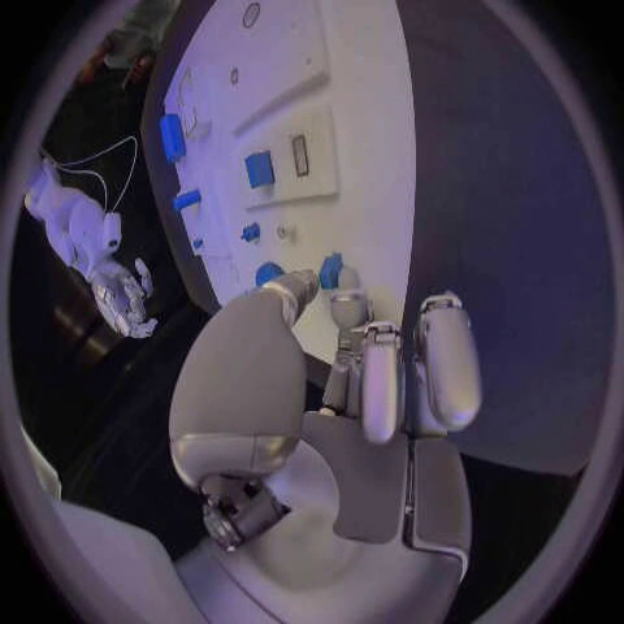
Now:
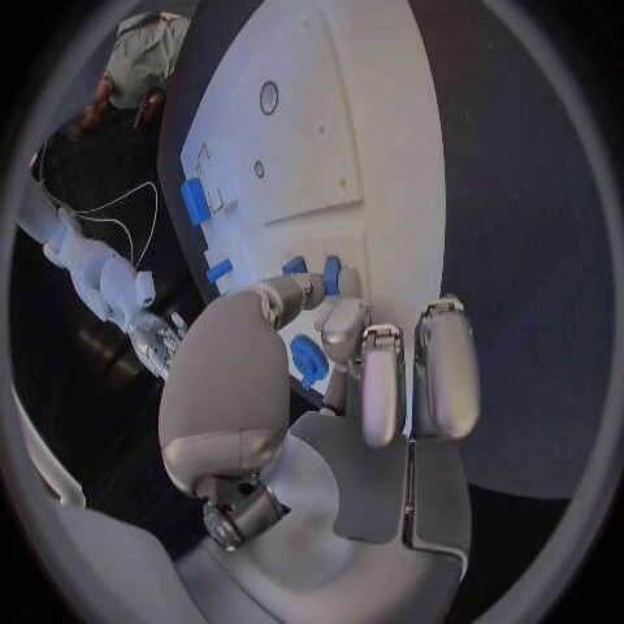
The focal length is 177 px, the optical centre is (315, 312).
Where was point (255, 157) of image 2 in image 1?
[232, 66]
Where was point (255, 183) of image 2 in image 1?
[229, 92]
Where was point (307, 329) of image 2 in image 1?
[271, 253]
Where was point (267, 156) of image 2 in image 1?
[243, 62]
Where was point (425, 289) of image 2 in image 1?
[399, 158]
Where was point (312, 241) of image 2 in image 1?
[278, 130]
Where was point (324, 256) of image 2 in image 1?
[289, 142]
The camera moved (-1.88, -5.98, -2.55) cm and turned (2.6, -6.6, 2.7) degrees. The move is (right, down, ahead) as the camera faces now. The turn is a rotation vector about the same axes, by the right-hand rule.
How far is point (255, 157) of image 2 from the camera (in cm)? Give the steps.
In image 1: (232, 66)
Lens distortion: too large to triangulate
Depth by eye ≈ 13.1 cm
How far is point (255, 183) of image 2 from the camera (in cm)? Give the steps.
In image 1: (229, 92)
Lens distortion: too large to triangulate
Depth by eye ≈ 14.5 cm
